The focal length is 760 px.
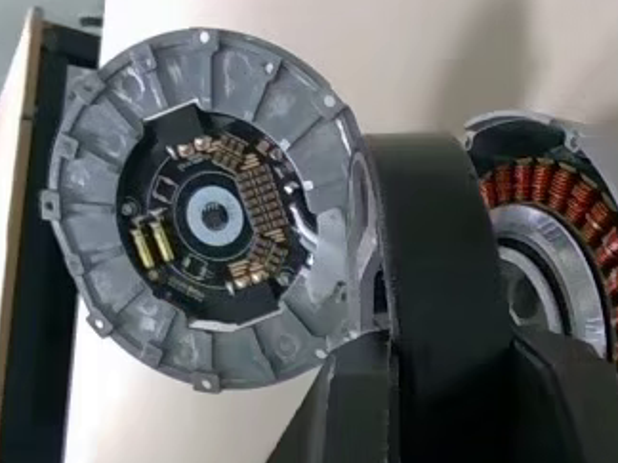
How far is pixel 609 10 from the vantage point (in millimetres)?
169

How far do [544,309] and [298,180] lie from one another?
0.204ft

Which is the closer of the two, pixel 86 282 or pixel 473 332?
pixel 473 332

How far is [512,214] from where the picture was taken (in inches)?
5.59

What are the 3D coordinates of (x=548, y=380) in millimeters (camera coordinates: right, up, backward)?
(26, -16, -77)

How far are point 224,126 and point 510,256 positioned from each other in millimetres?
68

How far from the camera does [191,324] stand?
16.7cm

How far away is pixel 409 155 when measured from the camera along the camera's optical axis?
10.3 cm

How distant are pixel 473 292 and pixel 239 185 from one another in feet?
0.29

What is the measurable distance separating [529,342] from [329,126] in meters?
0.09

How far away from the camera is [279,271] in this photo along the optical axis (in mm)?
168

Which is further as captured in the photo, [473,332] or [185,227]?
[185,227]

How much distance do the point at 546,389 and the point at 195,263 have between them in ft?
0.34

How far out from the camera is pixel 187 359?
167 mm

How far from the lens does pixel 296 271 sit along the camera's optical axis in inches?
6.61

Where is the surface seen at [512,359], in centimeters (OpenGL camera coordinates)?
(2.4, -1.5, -8.7)

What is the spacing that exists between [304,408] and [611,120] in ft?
0.40

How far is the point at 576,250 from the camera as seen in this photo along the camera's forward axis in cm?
12.8

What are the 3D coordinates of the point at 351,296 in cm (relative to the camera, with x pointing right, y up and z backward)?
(0.9, -1.3, -15.0)

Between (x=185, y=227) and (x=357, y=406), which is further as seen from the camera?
(x=185, y=227)

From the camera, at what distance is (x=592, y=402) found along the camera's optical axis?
0.07m
